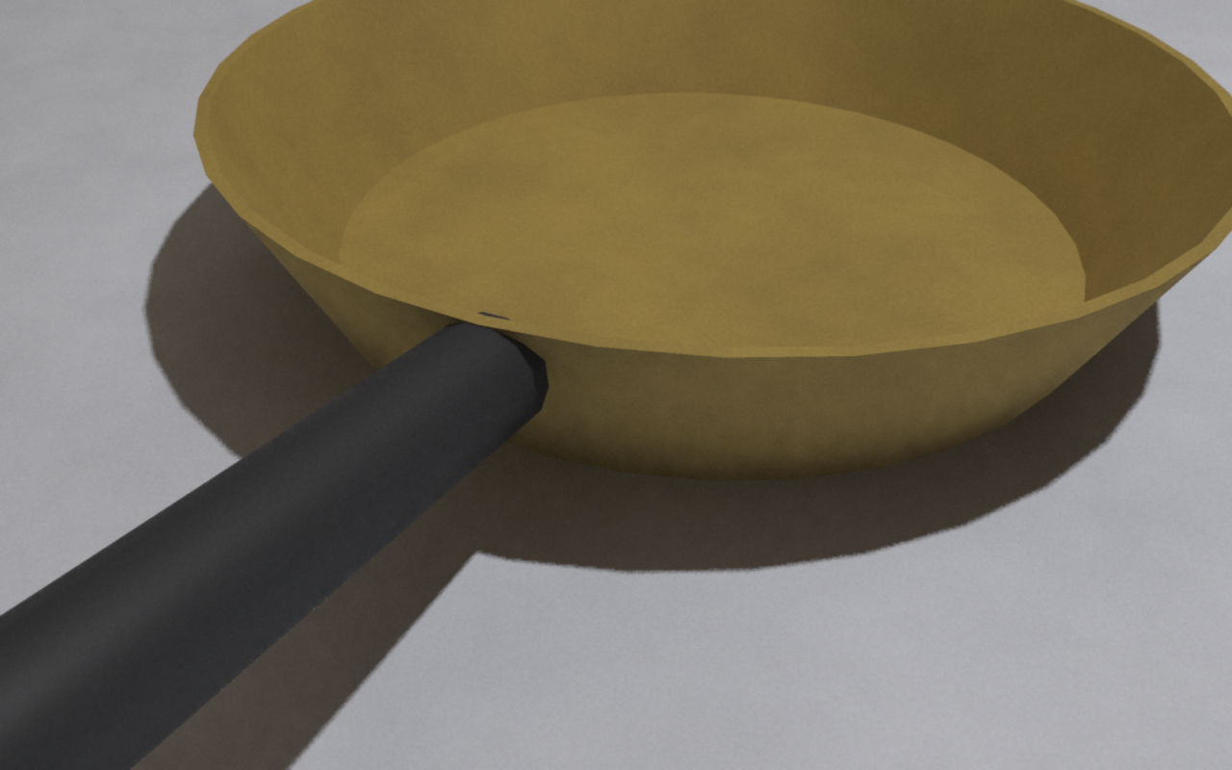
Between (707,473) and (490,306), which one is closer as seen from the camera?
(707,473)

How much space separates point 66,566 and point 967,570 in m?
0.162

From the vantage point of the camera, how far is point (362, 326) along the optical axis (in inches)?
9.69

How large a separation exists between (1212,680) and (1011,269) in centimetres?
12.9

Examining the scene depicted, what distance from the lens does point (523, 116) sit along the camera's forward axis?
15.23 inches

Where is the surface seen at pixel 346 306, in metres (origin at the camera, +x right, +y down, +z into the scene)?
(-0.051, -0.015, 0.241)

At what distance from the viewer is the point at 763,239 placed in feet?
1.065

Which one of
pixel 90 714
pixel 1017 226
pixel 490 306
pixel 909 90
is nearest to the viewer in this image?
pixel 90 714

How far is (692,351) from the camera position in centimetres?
20.7

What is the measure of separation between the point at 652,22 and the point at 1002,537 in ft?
0.738

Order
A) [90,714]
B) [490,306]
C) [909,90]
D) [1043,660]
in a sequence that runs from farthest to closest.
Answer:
1. [909,90]
2. [490,306]
3. [1043,660]
4. [90,714]

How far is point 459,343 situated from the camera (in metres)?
0.207

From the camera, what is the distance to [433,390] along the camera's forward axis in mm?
193

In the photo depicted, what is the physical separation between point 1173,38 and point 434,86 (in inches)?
10.65

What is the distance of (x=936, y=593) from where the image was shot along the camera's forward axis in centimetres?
22.6

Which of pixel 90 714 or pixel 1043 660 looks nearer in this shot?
pixel 90 714

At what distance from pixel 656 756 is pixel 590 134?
223mm

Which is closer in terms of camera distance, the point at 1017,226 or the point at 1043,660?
the point at 1043,660

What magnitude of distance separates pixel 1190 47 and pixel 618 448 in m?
0.320

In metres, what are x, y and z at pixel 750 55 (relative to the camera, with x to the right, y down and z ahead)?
(0.042, -0.103, 0.401)

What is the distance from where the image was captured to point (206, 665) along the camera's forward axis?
14.3 centimetres

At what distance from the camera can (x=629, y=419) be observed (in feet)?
0.757

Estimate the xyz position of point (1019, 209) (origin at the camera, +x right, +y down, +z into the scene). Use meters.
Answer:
(0.107, -0.047, 0.340)
